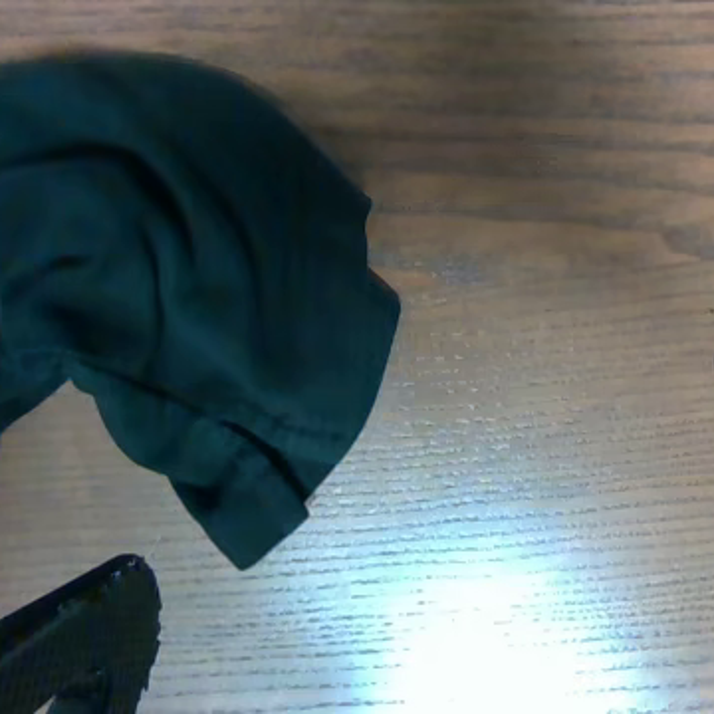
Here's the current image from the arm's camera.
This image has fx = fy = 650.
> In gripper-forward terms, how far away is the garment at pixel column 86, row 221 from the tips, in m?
0.106
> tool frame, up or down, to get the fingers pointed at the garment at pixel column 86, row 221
up
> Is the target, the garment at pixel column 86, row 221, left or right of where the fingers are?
left
